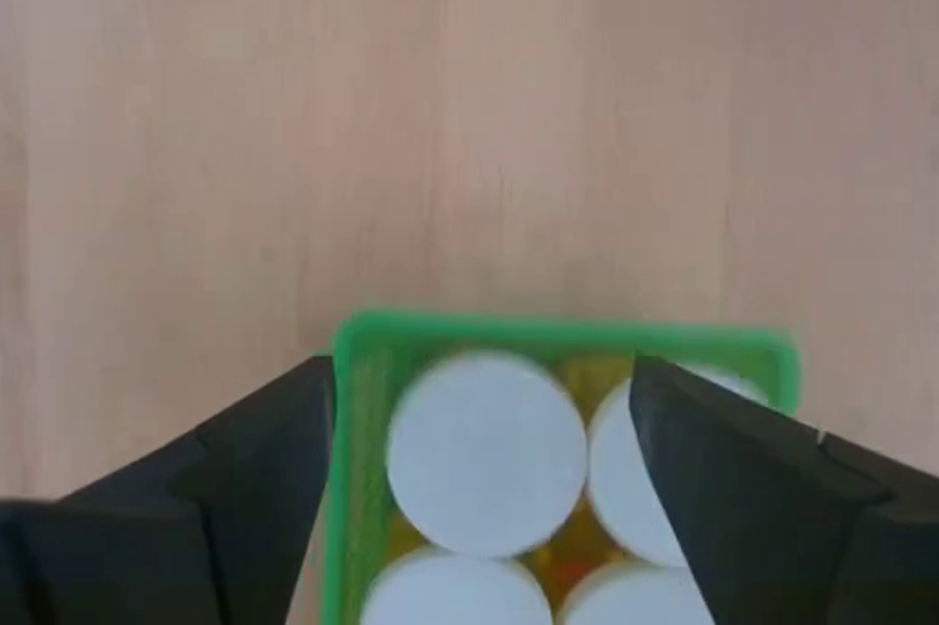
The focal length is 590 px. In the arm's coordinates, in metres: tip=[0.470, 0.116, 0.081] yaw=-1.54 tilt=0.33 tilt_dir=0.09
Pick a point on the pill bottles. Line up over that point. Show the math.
Pill bottles: pixel (487, 451)
Where the gripper would land: (471, 382)
Offset right in the image ~ 0.004 m
Offset up in the image ~ -0.014 m
Image right, in the arm's axes = (cos(yaw), sin(yaw)) = (cos(-1.54), sin(-1.54)) = (0.031, -1.000)
Image up, in the arm's axes = (-sin(yaw), cos(yaw)) = (1.000, 0.031)
Move = offset right * image right + offset up * image up = 0.004 * (0.031, -1.000) + (-0.014) * (1.000, 0.031) = (-0.014, -0.004) m
Goal = tip + move = (0.470, 0.116) + (-0.014, -0.004) = (0.456, 0.112) m
Distance to move = sqrt((-0.014)**2 + (-0.004)**2) = 0.015 m
Lined up before the move (within 0.02 m)? 0.015 < 0.02, so yes
